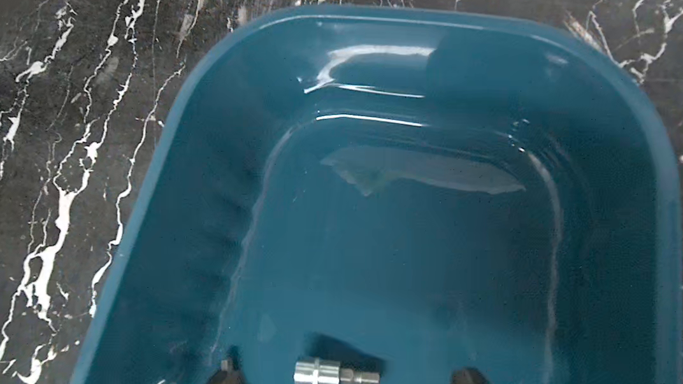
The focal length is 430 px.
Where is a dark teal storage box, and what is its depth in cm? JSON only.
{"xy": [163, 223], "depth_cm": 16.2}
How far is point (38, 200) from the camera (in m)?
0.249
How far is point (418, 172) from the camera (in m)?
0.200
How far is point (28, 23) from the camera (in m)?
0.302
